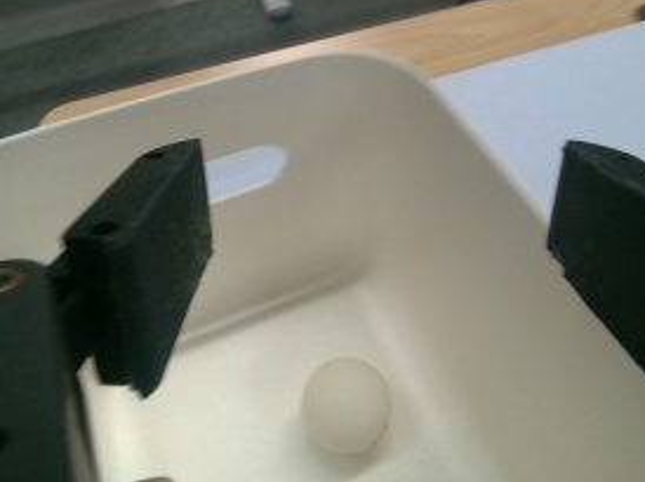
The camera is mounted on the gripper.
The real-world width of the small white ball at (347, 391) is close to 41 millimetres.
